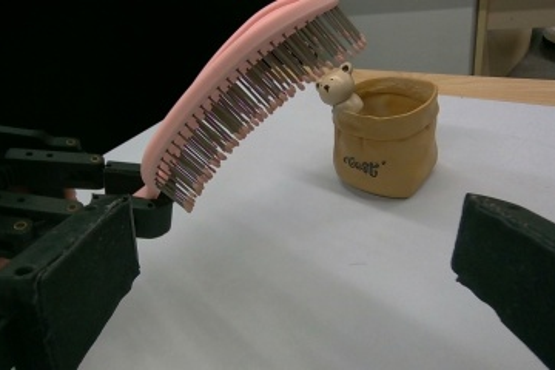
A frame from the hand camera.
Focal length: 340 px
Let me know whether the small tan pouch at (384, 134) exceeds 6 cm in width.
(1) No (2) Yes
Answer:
2
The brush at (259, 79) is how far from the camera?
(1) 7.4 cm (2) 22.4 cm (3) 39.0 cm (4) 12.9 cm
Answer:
4
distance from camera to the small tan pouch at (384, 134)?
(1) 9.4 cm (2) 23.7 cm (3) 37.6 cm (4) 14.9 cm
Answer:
2
